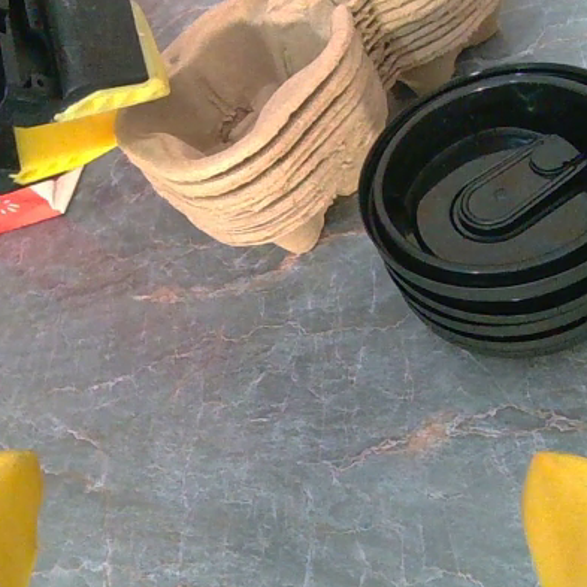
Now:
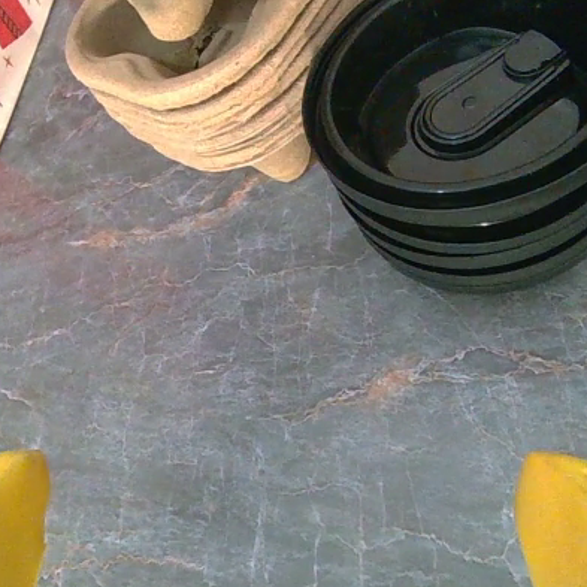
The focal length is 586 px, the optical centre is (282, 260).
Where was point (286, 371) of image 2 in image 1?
[333, 421]
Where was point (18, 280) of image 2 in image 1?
[85, 329]
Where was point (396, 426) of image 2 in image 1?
[434, 474]
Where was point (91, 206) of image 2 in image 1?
[153, 264]
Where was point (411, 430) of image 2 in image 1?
[448, 479]
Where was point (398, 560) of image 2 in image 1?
out of view
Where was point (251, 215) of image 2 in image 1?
[302, 279]
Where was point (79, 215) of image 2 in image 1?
[142, 272]
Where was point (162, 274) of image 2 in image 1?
[219, 329]
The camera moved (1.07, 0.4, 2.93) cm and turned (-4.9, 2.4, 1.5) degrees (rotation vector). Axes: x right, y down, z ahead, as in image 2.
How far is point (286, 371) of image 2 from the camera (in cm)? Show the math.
Match in image 1: (333, 421)
Lens distortion: small
With the camera's turn undone = (333, 421) rotated by (4.9, -2.4, -1.5) degrees = (311, 367)
Disparity in x = 311 - 286 = 25 px
Pixels from centre = 311 - 282 = 29 px
Depth = (focal length * move right - pixels from centre * move ahead) / disparity = (586 * 1.07 - 29 * 2.93) / 25 = (627.02 - 84.97) / 25 = 542.05 / 25 = 21.7 cm
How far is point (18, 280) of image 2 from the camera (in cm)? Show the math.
Match in image 1: (85, 329)
Lens distortion: small
With the camera's turn undone = (85, 329) rotated by (4.9, -2.4, -1.5) degrees = (60, 285)
Disparity in x = 60 - 18 = 42 px
Pixels from centre = 60 - 282 = -222 px
Depth = (focal length * move right - pixels from centre * move ahead) / disparity = (586 * 1.07 - (-222) * 2.93) / 42 = (627.02 - (-650.46)) / 42 = 1277.48 / 42 = 30.4 cm
